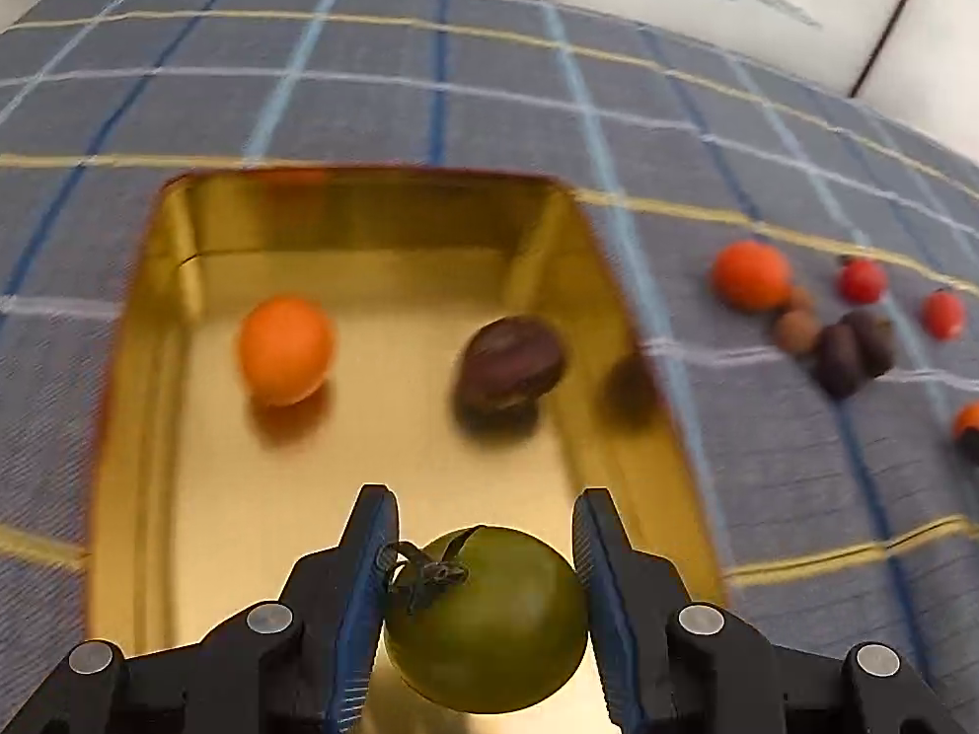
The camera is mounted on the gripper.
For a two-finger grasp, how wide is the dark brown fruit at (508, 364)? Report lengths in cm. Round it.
It measures about 4 centimetres.
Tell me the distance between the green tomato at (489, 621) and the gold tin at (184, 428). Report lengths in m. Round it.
Estimated: 0.16 metres.
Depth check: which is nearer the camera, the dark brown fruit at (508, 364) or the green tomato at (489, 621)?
The nearer one is the green tomato.
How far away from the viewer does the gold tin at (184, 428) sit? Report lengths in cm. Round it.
About 21 centimetres from the camera.
